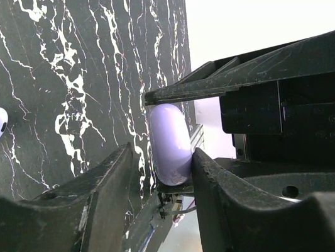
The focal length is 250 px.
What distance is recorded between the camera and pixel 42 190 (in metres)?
0.237

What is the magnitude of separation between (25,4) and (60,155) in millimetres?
148

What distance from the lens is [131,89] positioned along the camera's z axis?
0.396 metres

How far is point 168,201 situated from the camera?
1.747ft

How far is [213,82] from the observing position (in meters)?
0.144

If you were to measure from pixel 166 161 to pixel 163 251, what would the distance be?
46.4cm

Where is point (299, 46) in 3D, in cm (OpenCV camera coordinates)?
(7.4, -4.4, 13.7)

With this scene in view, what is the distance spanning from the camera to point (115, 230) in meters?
0.107

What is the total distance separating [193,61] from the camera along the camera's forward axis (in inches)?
29.61

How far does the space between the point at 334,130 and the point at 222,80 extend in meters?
0.076

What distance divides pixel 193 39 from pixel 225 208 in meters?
0.717

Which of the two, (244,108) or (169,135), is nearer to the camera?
(169,135)

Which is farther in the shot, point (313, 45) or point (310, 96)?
point (310, 96)

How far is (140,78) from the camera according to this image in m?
0.427

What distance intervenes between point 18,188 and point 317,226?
237 mm

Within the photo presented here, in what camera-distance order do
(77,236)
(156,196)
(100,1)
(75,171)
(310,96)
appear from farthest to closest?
1. (156,196)
2. (100,1)
3. (75,171)
4. (310,96)
5. (77,236)

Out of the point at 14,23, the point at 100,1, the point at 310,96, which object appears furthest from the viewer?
the point at 100,1

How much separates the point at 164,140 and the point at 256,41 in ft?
2.099

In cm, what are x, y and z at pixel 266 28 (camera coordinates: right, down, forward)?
(26.7, -26.1, 65.5)

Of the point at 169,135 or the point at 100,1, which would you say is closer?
the point at 169,135

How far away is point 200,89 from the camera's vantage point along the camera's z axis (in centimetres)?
14.4

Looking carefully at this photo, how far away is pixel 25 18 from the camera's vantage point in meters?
0.216

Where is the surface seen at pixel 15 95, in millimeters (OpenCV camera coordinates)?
(-131, -26, 208)
